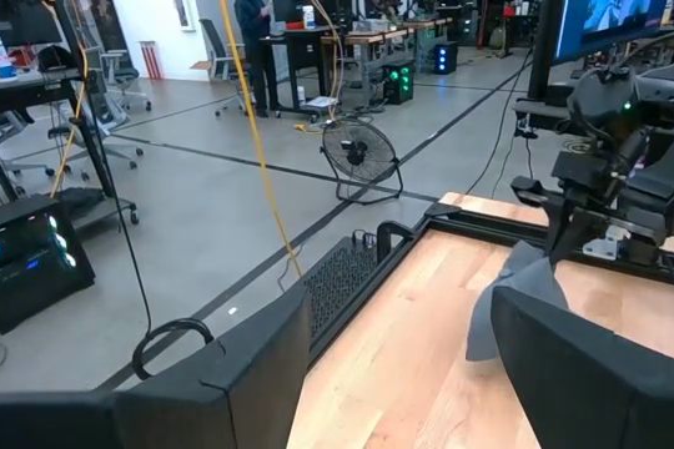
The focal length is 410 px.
Distance from the fingertips to the grey cloth at pixel (526, 273): 444 mm.
